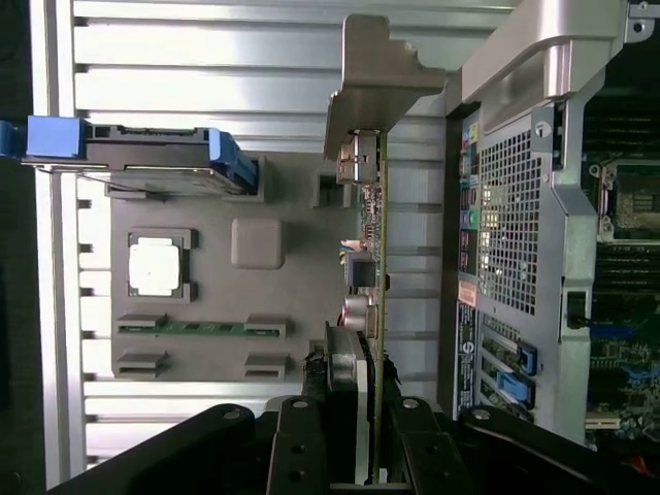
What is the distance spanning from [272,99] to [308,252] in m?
0.141

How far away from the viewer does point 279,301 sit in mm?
369

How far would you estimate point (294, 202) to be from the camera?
0.362 meters

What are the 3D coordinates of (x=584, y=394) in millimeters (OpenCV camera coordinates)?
(134, 75, 212)

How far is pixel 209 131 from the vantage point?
0.203 metres

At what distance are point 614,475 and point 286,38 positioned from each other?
378 millimetres

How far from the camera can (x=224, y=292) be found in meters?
0.366

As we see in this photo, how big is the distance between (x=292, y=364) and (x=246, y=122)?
22.3 centimetres

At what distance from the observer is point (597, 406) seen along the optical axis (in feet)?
1.200

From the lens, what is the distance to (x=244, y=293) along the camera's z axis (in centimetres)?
36.7

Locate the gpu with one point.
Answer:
[374, 259]

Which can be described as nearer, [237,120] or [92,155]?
[92,155]

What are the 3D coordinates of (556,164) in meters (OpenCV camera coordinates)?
(0.124, -0.048, 0.220)

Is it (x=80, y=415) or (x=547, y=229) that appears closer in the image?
(x=547, y=229)

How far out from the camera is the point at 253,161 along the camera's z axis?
12.64 inches

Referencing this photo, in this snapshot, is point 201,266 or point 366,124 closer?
point 366,124

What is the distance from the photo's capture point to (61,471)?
0.379 m

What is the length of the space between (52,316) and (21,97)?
119.7cm
